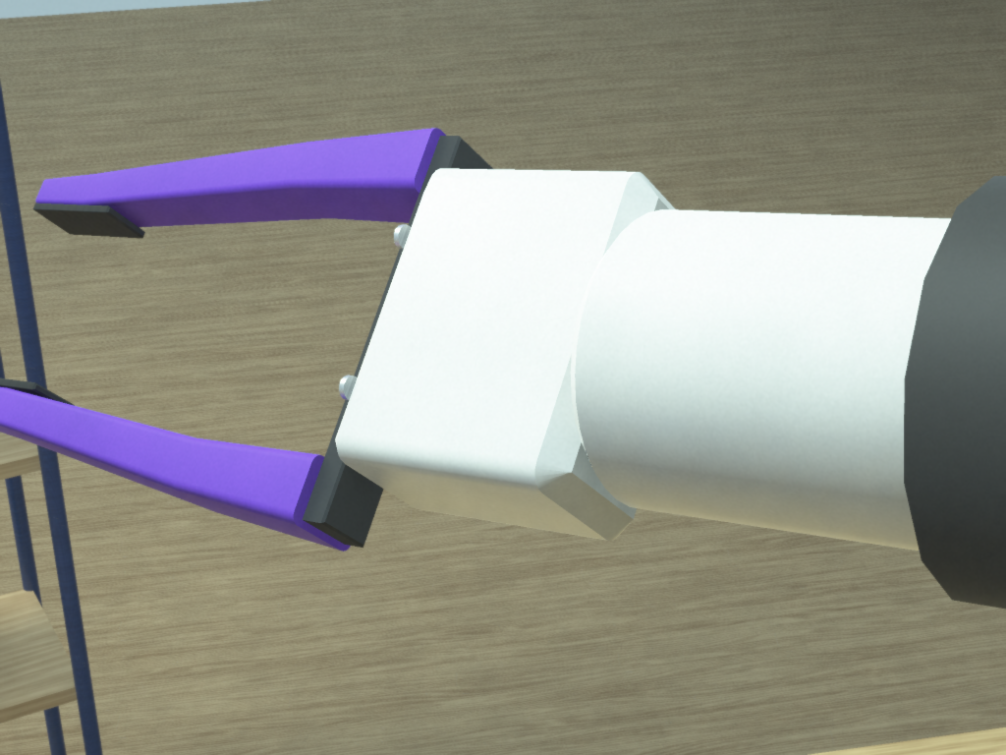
Question: Depth to the point at <809, 546>, please. Roughly is fine.
Answer: roughly 2.2 metres

Question: Distance of the point at <332, 396> relative to the point at <688, 7>? Roughly is fine.
Answer: roughly 2.3 metres

Question: What's the distance to the point at <404, 508> from the camera position? Roughly is fine.
Answer: roughly 2.3 metres

Question: How much further from the lens than the point at <563, 523> is the point at <688, 7>? Roughly is fine.
Answer: roughly 4.2 metres

